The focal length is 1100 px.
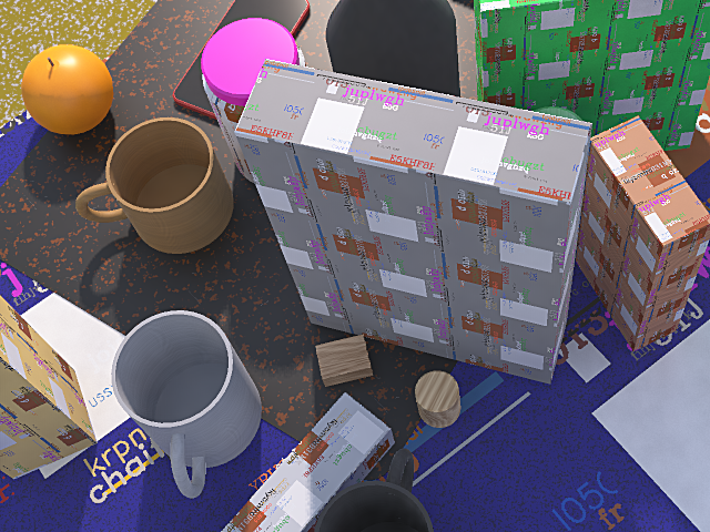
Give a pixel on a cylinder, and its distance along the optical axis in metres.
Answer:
(437,399), 0.823 metres

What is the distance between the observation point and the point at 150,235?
928mm

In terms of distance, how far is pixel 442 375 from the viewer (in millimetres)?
831

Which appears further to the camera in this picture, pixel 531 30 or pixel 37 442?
pixel 37 442

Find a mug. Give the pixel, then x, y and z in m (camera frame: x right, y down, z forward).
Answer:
(378,503), at (0.017, 0.167, 0.774)

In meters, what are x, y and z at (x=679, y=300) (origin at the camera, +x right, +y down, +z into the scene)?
(0.238, 0.026, 0.807)

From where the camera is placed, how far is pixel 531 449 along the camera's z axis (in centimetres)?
84.0

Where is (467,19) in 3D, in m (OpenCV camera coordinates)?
(0.105, -0.229, 1.023)

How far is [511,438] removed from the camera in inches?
33.29

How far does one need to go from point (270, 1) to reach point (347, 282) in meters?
0.370

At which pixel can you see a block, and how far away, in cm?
(344,360), 86.9 cm

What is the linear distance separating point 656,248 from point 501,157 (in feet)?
0.513

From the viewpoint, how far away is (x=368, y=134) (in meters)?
0.636

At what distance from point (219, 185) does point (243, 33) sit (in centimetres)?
12.9

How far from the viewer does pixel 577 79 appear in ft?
2.739

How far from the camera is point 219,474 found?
86.1cm

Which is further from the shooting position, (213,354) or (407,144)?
(213,354)

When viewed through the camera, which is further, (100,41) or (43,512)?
(100,41)

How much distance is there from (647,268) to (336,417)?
25.4cm

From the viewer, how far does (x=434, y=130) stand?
632 millimetres
